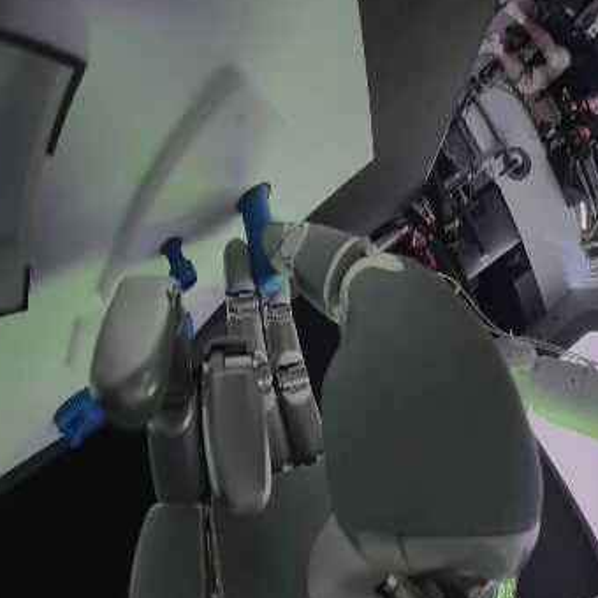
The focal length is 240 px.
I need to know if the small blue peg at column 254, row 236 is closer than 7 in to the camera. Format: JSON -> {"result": true}
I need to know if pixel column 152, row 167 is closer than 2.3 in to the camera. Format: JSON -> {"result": false}
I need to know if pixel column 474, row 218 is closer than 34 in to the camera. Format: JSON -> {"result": false}
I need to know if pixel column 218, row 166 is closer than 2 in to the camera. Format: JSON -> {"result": false}
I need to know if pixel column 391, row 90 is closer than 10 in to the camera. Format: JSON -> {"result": true}
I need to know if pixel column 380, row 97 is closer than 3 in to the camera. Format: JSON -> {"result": false}
